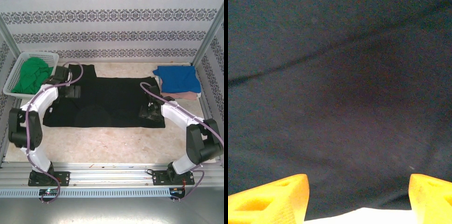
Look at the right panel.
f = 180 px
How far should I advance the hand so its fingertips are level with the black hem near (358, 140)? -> 2.0in
